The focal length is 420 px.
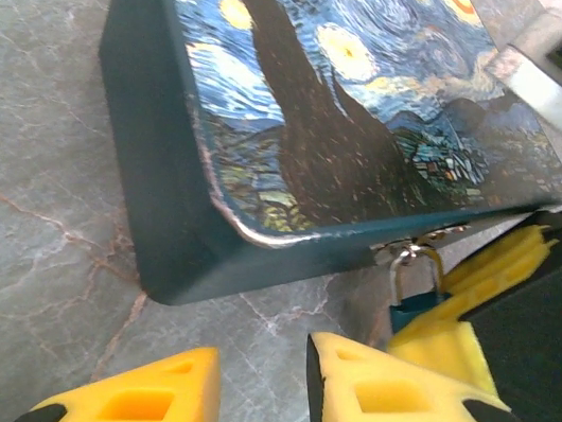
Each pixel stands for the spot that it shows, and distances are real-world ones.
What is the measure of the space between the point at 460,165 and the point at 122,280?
0.122 m

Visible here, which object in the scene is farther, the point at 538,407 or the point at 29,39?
the point at 29,39

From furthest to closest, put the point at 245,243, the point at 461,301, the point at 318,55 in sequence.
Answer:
the point at 461,301 → the point at 318,55 → the point at 245,243

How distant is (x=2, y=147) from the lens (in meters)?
0.139

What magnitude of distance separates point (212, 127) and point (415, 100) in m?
0.081

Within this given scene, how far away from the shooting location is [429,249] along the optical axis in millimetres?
158

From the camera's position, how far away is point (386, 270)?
0.699ft

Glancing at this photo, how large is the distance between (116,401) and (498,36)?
0.502 meters

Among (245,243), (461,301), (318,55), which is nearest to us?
(245,243)

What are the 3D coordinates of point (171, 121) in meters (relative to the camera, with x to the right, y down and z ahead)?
(-0.028, -0.023, 0.105)

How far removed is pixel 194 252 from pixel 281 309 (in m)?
0.076

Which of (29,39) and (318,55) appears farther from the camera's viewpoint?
(29,39)

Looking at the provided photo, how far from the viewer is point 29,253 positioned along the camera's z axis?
13.1cm

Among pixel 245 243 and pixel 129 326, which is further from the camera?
pixel 129 326

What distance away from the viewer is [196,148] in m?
0.093

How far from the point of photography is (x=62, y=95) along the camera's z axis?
0.158 m

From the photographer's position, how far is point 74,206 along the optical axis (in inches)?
5.68

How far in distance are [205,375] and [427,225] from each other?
79 millimetres

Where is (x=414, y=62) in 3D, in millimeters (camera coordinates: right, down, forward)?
(49, -55, 155)

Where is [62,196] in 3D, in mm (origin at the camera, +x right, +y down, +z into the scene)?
(-78, -5, 143)

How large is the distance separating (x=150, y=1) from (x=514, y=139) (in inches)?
5.78

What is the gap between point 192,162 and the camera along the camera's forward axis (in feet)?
0.313

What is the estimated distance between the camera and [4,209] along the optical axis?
0.132 m
